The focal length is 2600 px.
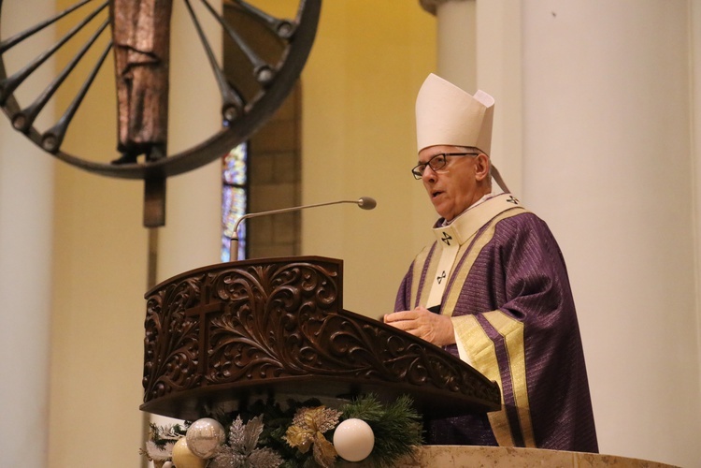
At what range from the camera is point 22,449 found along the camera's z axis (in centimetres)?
1439

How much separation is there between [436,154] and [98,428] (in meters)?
9.40

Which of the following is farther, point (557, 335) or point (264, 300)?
point (557, 335)

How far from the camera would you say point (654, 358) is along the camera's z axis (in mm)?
11461

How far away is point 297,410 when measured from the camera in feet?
21.3

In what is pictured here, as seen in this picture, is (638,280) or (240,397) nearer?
(240,397)

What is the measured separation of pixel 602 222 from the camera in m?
11.7

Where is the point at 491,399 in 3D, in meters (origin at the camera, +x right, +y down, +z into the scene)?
(0.38, 0.44, 6.96)

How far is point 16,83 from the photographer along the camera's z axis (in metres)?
7.80

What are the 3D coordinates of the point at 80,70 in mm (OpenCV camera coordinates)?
(-1945, -1176, 18734)

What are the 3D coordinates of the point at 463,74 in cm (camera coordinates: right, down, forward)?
(72, -103, 1672)

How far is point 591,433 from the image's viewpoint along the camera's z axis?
797cm

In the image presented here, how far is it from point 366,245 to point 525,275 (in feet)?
41.2

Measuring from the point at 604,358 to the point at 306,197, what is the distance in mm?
10059

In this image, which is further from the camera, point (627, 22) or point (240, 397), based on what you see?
point (627, 22)

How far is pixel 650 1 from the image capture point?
12.2m

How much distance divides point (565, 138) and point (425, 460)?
5.71 meters

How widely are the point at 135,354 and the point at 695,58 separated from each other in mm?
6892

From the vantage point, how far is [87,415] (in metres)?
18.3

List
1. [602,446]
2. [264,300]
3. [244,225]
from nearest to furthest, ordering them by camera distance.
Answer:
[264,300]
[602,446]
[244,225]

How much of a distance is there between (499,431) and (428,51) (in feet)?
44.1

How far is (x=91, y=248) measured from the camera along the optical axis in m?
18.9

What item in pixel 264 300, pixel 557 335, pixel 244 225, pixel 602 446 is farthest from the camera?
pixel 244 225
